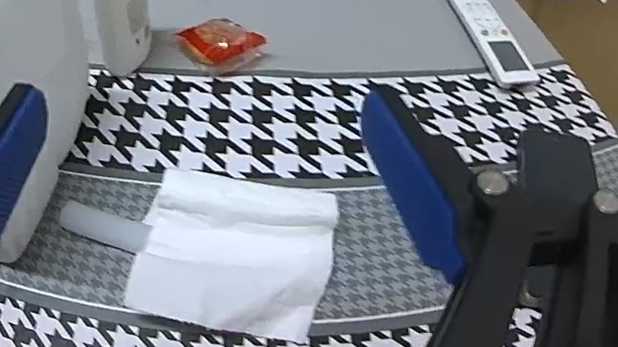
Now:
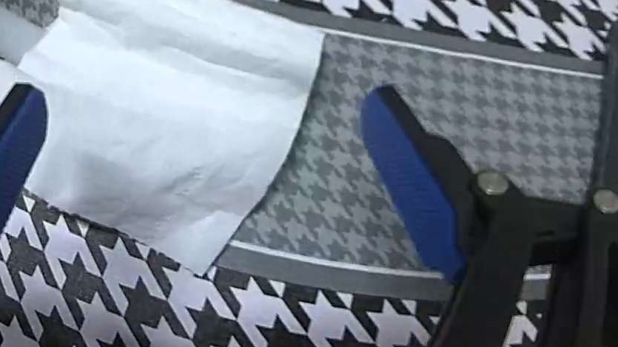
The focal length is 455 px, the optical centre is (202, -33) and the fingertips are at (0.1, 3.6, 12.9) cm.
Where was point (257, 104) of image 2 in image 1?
[306, 243]
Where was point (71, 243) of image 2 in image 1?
out of view
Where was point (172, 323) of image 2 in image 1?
out of view
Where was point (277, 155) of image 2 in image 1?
[327, 268]
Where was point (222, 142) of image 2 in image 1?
[295, 270]
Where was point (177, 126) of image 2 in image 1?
[268, 266]
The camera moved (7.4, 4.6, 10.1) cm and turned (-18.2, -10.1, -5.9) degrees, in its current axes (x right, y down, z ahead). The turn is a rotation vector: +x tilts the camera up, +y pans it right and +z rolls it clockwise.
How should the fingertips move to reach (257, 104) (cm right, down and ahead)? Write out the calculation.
Same point in image 1: (306, 243)
Lens distortion: too large to triangulate
Estimated depth ≈ 16.4 cm
Right of the camera ≈ 2.0 cm
Down from the camera ≈ 5.1 cm
From the fingertips = (right, down, depth) - fingertips = (2.0, 5.1, 16.4) - (0.1, 3.6, 12.9) = (1.9, 1.5, 3.5) cm
Is that point where the fingertips would close? no
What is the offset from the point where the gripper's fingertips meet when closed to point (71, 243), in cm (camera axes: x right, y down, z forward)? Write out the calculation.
Same point in image 1: out of view, so can't triangulate
Estimated depth ≈ 13.7 cm
Right of the camera ≈ -4.7 cm
Down from the camera ≈ 10.0 cm
From the fingertips = (right, down, depth) - fingertips = (-4.7, 10.0, 13.7) - (0.1, 3.6, 12.9) = (-4.8, 6.4, 0.8) cm
Is that point where the fingertips would close? no
